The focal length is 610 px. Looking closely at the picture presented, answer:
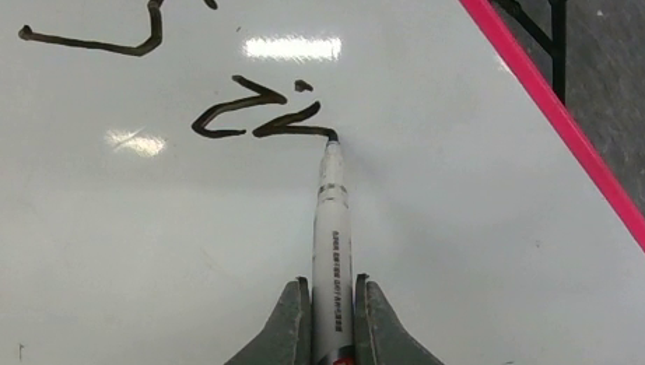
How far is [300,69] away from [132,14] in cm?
5.1

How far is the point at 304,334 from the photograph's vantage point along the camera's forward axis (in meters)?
0.11

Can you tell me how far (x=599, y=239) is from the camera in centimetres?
19.7

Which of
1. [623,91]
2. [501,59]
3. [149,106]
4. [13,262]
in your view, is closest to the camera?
[501,59]

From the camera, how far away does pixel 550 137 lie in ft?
0.60

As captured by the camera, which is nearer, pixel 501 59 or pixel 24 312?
pixel 501 59

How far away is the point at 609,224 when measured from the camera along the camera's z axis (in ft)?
0.64

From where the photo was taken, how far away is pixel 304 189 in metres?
0.20

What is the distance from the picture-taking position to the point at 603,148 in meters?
0.46

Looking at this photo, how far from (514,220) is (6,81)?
0.558ft

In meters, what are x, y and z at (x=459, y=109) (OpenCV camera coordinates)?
(0.042, -0.022, 0.184)

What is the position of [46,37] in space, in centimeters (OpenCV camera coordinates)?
(-8.4, -4.4, 19.0)

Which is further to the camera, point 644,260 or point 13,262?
point 13,262

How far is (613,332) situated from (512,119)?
0.302 ft

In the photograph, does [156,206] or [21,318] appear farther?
[21,318]

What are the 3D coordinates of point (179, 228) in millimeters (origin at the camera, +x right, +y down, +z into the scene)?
(-50, 17, 216)

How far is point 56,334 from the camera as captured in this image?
9.83 inches

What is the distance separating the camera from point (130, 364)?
0.825 feet

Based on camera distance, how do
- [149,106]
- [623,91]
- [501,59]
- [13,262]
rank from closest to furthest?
1. [501,59]
2. [149,106]
3. [13,262]
4. [623,91]

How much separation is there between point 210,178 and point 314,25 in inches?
2.45

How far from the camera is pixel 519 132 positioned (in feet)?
0.60

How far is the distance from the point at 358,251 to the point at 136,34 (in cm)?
9.9

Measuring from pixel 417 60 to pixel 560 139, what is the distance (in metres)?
0.05
